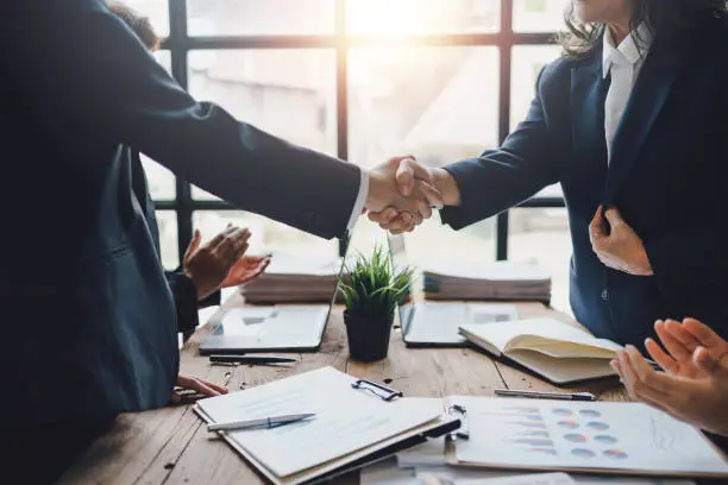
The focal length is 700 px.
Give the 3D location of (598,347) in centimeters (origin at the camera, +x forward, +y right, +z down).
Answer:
(129, 44, 20)

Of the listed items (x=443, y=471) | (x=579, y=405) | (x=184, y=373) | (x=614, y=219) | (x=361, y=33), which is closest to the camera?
(x=443, y=471)

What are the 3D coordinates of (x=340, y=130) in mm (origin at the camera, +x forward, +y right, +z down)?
(2414, -81, -390)

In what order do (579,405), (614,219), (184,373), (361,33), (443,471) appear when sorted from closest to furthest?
(443,471), (579,405), (184,373), (614,219), (361,33)

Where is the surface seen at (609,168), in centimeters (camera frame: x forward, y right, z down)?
(160, 57, -17)

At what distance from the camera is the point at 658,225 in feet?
5.05

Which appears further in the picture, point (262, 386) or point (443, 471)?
point (262, 386)

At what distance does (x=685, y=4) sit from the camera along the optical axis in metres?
1.55

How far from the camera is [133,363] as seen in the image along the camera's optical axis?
3.38ft

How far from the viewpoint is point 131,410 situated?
103cm

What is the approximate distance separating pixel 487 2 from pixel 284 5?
695mm

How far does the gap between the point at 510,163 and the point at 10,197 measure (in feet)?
4.31

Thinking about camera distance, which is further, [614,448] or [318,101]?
[318,101]

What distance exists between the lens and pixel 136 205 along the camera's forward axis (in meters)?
1.11

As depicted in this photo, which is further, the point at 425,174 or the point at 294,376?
the point at 425,174

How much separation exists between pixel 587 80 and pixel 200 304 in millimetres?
1154

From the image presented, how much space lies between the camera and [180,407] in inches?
44.0

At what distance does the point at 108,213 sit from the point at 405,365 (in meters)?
0.63

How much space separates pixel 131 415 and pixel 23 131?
448 mm

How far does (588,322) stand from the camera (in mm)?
1759

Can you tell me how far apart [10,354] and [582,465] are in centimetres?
76

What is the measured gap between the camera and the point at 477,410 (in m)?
1.05

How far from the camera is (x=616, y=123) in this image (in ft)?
5.43
